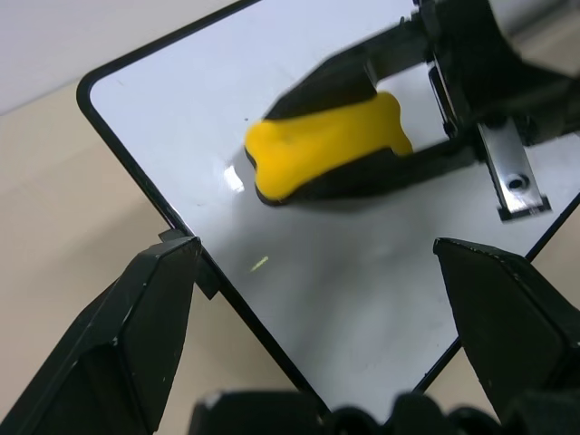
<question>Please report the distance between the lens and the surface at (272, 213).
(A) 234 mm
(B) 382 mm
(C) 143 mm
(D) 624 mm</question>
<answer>(C)</answer>
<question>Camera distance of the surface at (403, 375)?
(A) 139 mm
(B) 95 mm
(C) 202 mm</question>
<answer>(A)</answer>
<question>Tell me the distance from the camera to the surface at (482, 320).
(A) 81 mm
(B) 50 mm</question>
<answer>(A)</answer>
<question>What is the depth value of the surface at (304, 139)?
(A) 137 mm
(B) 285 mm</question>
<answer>(A)</answer>
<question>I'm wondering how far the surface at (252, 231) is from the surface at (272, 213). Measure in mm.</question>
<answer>11 mm</answer>
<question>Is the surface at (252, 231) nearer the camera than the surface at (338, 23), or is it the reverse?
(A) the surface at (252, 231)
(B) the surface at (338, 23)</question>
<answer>(A)</answer>
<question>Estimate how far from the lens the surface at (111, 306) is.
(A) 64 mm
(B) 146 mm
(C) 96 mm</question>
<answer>(A)</answer>
